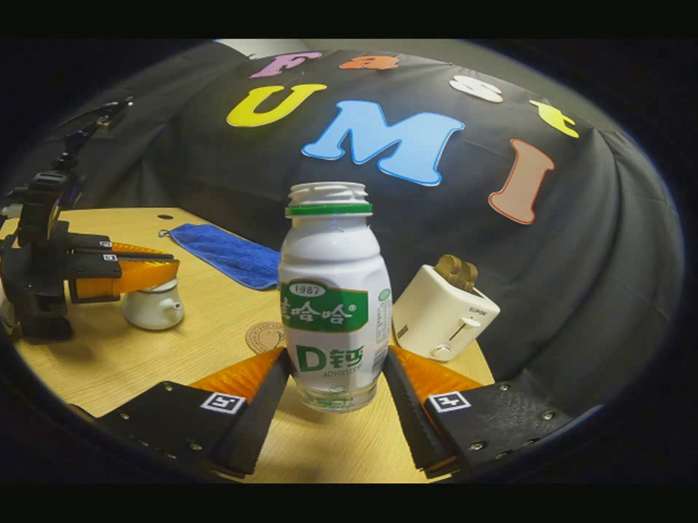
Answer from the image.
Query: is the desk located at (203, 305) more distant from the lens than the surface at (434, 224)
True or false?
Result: False
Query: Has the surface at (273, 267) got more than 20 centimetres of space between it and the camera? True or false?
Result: True
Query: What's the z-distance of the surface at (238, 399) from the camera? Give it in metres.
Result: Approx. 0.062 metres
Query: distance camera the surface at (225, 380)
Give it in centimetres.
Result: Approx. 8.1 centimetres
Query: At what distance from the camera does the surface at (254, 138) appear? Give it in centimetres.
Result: Approx. 52.4 centimetres
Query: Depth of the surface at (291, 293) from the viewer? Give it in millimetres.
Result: Approx. 99 millimetres
